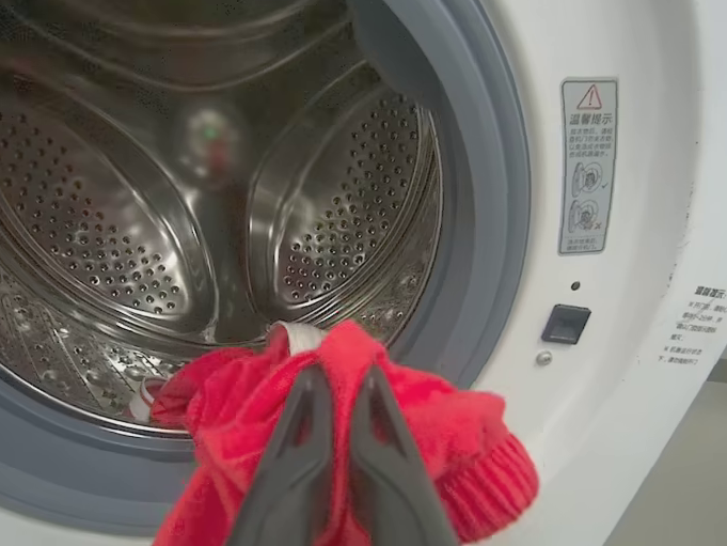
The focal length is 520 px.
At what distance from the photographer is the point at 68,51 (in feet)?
1.64

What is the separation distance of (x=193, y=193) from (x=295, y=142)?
123 millimetres

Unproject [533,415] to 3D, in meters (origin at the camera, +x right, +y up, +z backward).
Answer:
(0.101, -0.084, -0.304)

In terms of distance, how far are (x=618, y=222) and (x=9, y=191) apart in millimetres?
571

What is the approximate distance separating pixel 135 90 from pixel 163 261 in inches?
7.11

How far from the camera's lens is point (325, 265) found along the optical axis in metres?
0.63

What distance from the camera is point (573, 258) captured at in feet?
0.88

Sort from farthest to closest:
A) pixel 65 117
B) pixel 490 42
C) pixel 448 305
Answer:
pixel 65 117 > pixel 448 305 > pixel 490 42

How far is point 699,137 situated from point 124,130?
49.8 cm

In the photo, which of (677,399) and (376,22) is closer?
(376,22)

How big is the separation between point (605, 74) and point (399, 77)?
8.7cm

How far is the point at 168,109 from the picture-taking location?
536 mm

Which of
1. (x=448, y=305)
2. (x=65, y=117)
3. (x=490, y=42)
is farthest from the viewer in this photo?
(x=65, y=117)

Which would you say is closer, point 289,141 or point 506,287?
point 506,287

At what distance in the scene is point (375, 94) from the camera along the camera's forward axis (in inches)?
22.03

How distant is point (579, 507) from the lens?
0.32 meters

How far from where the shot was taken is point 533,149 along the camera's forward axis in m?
0.24

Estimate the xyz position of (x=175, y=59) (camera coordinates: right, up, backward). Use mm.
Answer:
(-180, 205, -518)

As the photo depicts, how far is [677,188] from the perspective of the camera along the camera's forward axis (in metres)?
0.25

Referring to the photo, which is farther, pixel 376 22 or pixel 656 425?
pixel 656 425

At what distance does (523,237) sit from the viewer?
25.5cm

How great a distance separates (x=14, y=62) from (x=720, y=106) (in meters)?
0.56

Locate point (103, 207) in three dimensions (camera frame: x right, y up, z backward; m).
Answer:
(-0.280, 0.070, -0.561)
